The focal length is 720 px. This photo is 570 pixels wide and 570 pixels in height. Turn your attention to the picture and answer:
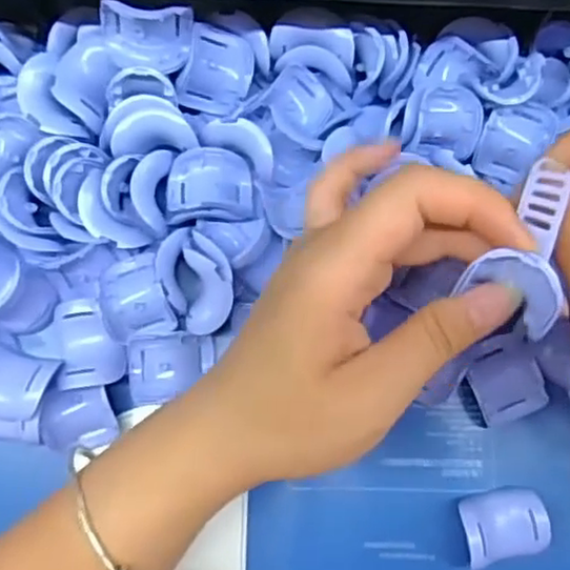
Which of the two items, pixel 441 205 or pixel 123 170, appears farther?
pixel 123 170

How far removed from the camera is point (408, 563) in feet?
1.055

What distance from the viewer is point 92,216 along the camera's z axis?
30.7 cm

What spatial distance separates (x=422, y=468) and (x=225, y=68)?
20.1cm

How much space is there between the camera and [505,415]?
1.047 feet

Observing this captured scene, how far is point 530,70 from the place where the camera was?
31.1 centimetres

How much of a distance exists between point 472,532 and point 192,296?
15.6cm

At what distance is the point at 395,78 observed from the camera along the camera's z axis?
32.4 cm

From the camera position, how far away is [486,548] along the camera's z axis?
296 millimetres

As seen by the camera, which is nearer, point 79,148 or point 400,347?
point 400,347

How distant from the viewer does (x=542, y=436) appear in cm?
31.7

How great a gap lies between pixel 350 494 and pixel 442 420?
0.174 ft

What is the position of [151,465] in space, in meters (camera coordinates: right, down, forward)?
(-0.044, 0.060, 0.245)

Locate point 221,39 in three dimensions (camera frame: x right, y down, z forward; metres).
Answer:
(-0.028, -0.110, 0.324)

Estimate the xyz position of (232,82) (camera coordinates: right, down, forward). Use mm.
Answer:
(-23, -92, 327)

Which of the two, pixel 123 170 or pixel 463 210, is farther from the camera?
pixel 123 170

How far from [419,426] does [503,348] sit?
52mm

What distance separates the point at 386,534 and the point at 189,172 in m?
0.185

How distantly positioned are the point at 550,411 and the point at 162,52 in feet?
0.768

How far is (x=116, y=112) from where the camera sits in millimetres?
316

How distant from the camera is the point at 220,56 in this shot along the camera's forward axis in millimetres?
326
